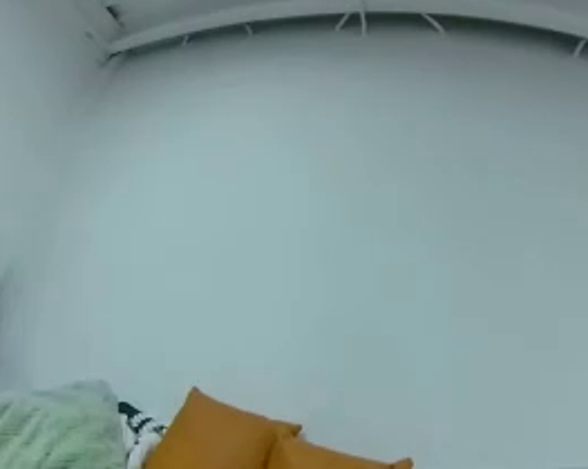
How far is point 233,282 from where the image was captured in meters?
1.106

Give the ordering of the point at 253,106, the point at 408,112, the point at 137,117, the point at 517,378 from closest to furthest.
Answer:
the point at 517,378 < the point at 408,112 < the point at 253,106 < the point at 137,117

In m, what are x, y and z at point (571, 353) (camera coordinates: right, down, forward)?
(0.676, 0.256, 0.628)

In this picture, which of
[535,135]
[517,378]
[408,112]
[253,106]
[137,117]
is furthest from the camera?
[137,117]

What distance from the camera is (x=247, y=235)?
3.840ft

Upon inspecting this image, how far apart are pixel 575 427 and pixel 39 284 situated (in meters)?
2.247

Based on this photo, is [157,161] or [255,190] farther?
[157,161]

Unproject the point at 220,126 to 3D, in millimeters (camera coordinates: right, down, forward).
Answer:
(-315, -467, 1496)

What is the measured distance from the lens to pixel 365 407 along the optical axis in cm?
77.1

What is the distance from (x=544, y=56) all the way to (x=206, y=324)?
1.580 meters

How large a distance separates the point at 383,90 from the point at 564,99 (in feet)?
2.113

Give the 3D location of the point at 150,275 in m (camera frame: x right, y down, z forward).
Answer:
(-0.545, 0.139, 1.269)

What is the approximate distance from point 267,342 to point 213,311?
0.752 ft

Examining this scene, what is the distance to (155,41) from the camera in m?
2.014

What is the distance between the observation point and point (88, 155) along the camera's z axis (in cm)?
187.9

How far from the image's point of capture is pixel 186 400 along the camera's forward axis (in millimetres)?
896

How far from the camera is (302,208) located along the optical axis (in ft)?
3.717

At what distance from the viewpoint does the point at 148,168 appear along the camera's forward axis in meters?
1.566

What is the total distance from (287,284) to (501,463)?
2.539 feet

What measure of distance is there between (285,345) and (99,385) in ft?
1.977

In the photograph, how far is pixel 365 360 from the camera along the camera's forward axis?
831 mm

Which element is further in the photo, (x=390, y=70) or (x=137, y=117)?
(x=137, y=117)

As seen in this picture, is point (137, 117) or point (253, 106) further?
point (137, 117)
